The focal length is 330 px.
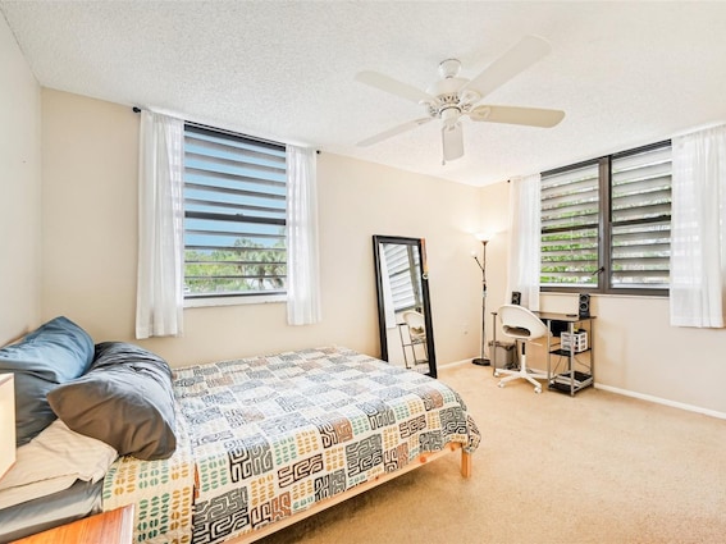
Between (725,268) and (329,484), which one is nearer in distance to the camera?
(329,484)

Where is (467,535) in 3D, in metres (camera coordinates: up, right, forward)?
(-1.25, 0.50, 1.55)

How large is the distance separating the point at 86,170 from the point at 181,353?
1.49 meters

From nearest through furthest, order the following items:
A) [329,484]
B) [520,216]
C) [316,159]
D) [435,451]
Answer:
[329,484]
[435,451]
[316,159]
[520,216]

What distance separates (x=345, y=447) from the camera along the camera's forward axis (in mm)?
1601

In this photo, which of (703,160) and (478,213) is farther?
(478,213)

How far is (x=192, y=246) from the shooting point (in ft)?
9.26

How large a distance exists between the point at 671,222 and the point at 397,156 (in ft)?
8.65

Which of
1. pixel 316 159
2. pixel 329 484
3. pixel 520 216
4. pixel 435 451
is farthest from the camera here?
pixel 520 216

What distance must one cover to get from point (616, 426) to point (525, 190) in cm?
267

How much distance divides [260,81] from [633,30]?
213cm

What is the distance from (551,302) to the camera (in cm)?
388

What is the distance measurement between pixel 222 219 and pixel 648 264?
405 centimetres

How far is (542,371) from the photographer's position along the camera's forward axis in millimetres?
3971

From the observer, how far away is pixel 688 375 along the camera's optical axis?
286 centimetres

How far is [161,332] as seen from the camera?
2577mm

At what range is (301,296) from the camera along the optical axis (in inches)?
124

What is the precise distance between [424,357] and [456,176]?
2320 millimetres

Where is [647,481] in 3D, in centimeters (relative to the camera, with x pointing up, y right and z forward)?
(-124, 168, 188)

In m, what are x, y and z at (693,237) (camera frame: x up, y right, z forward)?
(0.30, 2.88, 2.77)

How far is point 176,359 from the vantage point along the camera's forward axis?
271 centimetres

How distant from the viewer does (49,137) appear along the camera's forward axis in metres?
2.36

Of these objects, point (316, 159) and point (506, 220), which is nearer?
point (316, 159)
